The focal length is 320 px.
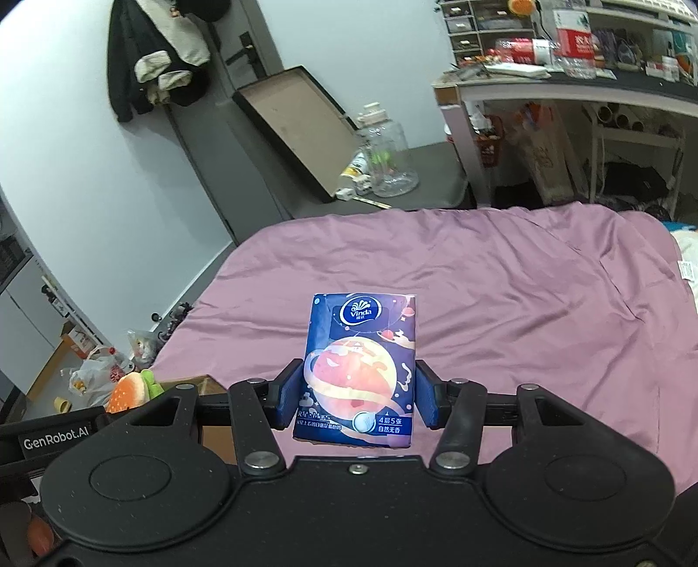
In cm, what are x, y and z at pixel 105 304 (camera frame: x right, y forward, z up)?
(-110.9, 111.1, -7.4)

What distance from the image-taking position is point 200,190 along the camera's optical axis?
60.36 inches

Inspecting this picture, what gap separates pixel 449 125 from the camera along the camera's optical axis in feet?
1.721

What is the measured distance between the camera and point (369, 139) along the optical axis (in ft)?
2.284

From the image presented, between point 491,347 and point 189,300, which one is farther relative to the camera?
point 189,300

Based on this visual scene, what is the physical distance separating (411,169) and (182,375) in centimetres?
65.7

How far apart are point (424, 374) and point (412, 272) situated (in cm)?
37.2

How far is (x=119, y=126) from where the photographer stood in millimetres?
1054

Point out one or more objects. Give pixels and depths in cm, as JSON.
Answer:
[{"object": "sheet", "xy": [480, 283], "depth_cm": 41.1}, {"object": "blue Vinda tissue pack", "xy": [360, 367], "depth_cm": 12.1}]

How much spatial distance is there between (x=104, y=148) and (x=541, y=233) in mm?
1607

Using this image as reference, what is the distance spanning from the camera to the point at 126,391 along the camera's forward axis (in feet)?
0.514

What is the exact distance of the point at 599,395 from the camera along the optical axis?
0.805ft

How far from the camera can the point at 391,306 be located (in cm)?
13.4

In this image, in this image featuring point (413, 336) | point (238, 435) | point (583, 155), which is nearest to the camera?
point (238, 435)

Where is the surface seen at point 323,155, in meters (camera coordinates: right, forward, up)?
(-0.099, 0.873, 0.375)

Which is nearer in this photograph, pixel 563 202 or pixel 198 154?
pixel 563 202

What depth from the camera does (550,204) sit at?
2.450ft

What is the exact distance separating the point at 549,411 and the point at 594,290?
1.189 feet
